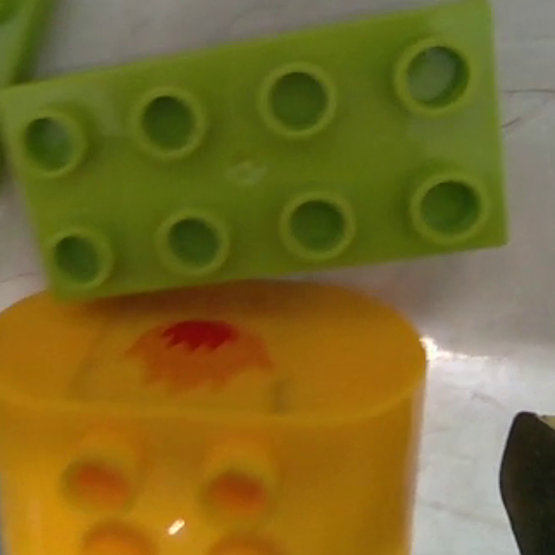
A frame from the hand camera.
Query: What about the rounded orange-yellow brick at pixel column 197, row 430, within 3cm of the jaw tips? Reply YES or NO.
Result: YES
